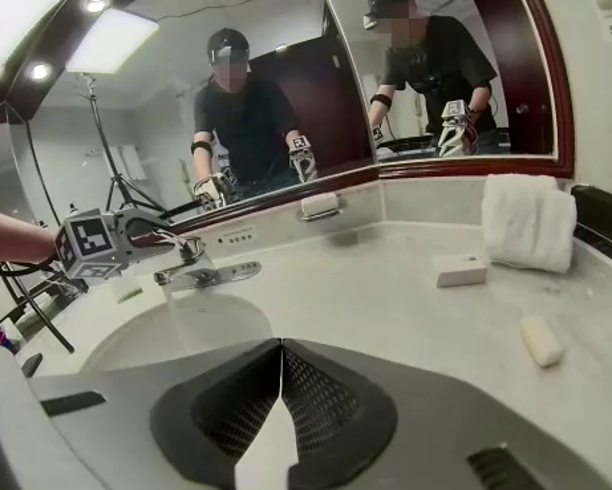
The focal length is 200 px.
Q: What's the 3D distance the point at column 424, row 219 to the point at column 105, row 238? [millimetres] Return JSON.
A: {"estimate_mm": 574}
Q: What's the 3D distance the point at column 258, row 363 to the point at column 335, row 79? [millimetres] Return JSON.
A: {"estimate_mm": 1694}
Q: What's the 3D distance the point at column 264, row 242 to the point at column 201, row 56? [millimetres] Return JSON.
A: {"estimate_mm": 2058}
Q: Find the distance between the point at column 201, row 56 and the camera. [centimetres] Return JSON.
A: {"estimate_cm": 124.5}
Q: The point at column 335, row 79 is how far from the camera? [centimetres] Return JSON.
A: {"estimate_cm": 119.3}
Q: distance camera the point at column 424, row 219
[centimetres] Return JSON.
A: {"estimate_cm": 40.1}
